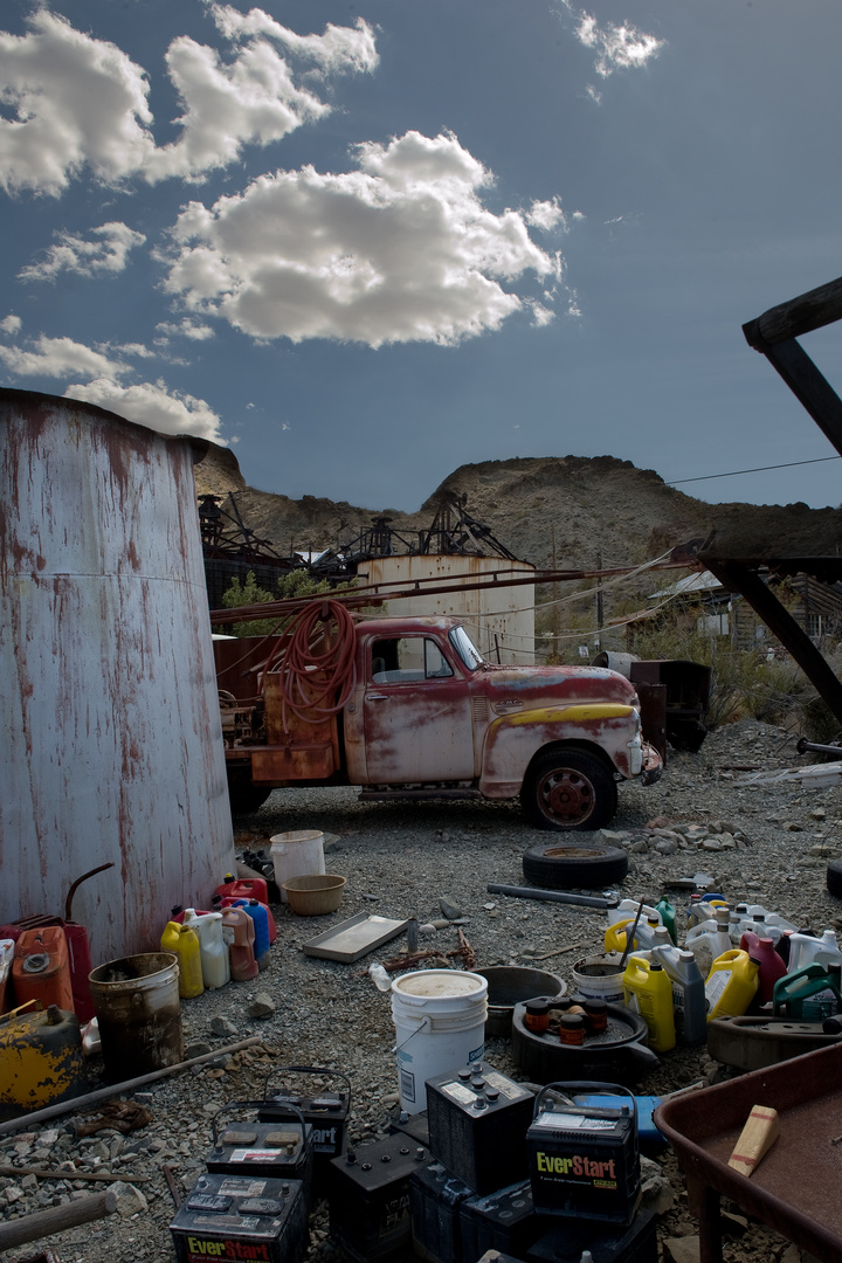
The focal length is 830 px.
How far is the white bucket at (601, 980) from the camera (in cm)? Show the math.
Edges: (572, 977), (623, 977)
Real span ~ 22.4 cm
Span in the image = 623 - 572 = 51 px
Depth = focal length * real span / span in the image = 830 * 22.4 / 51 = 364.5 cm
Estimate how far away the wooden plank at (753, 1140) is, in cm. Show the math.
Edges: (771, 1108), (741, 1174)
Real span ~ 18.7 cm
Span in the image = sqrt((771 - 741)**2 + (1174 - 1108)**2) = 72 px
Depth = focal length * real span / span in the image = 830 * 18.7 / 72 = 215.6 cm
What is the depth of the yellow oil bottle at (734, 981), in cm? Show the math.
Edges: (731, 949), (731, 1015)
Real span ~ 27.1 cm
Span in the image = 1015 - 949 = 66 px
Depth = focal length * real span / span in the image = 830 * 27.1 / 66 = 340.8 cm
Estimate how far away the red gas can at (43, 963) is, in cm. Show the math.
Edges: (43, 927), (43, 1008)
Real span ~ 36.5 cm
Span in the image = 1008 - 927 = 81 px
Depth = focal length * real span / span in the image = 830 * 36.5 / 81 = 374.0 cm
